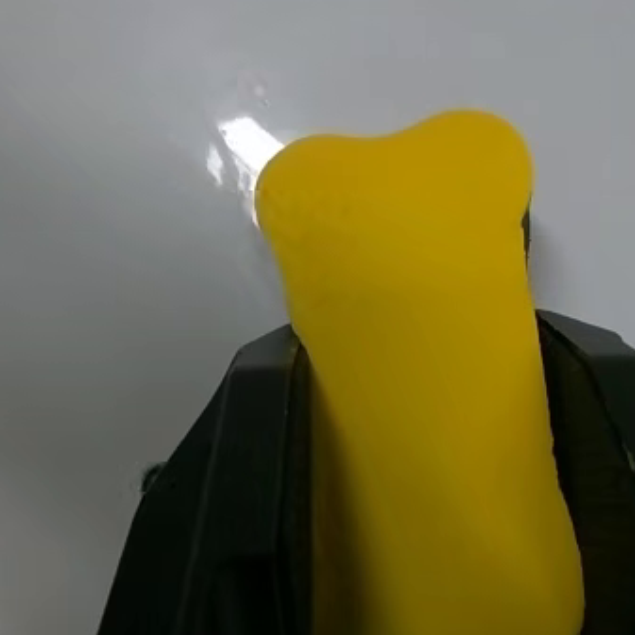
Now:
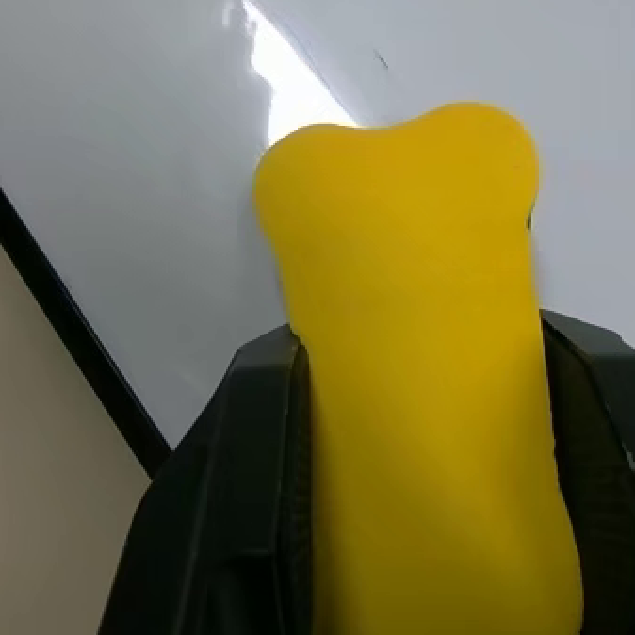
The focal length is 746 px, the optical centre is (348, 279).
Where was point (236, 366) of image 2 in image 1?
on the gripper
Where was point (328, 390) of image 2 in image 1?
moved
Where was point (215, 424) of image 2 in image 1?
on the gripper
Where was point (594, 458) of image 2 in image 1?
on the gripper
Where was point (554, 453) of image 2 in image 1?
on the gripper
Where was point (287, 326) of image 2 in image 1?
on the gripper
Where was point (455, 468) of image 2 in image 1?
moved
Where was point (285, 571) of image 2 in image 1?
on the gripper
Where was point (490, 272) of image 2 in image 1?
moved
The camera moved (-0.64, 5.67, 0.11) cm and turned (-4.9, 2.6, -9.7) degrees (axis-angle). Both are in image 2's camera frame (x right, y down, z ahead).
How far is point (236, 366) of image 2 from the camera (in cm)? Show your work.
Same point in image 1: it moves with the camera, so can't triangulate
Estimated depth ≈ 8.3 cm
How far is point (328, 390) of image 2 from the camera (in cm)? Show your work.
Same point in image 1: it moved, so can't triangulate
Estimated depth ≈ 8.6 cm
